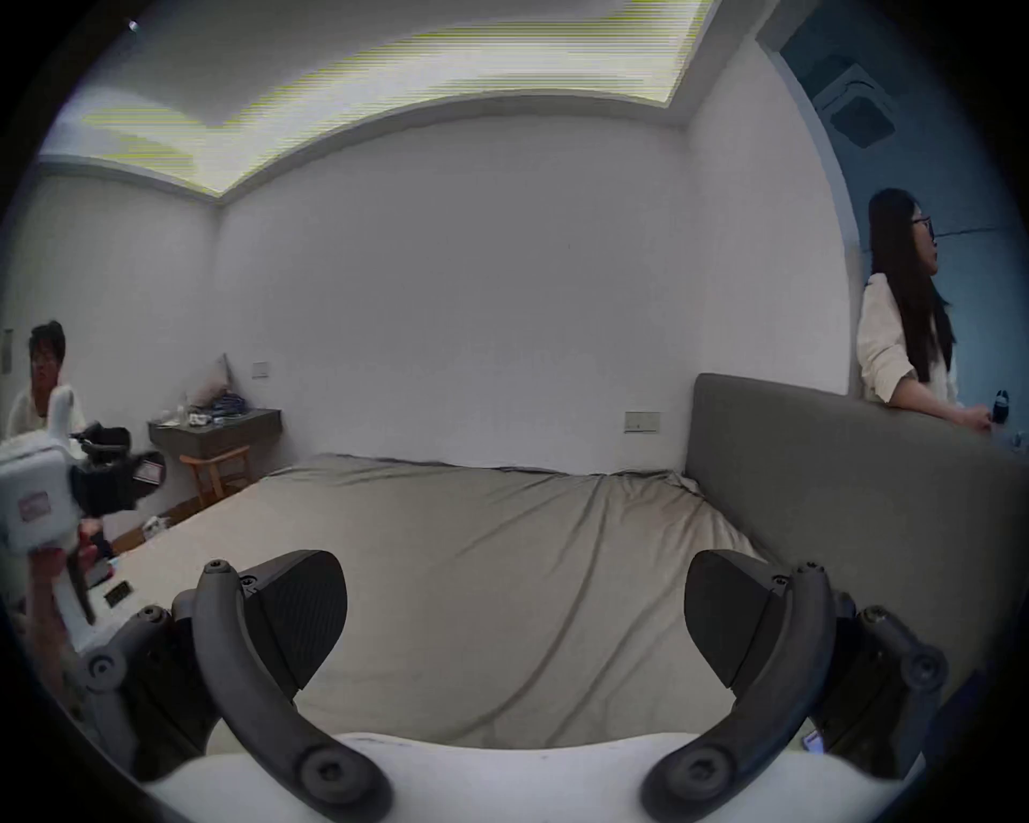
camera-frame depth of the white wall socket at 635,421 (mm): 1343
